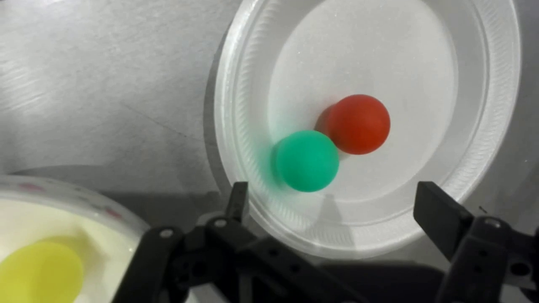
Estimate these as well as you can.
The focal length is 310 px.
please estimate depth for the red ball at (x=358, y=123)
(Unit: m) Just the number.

0.193

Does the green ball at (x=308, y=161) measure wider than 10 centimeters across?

nope

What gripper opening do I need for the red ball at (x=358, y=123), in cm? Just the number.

4.1

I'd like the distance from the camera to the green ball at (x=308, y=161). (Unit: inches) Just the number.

7.6

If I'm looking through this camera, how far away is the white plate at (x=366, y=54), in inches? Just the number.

8.4

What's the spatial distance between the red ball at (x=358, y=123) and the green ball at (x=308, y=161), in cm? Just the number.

3.9

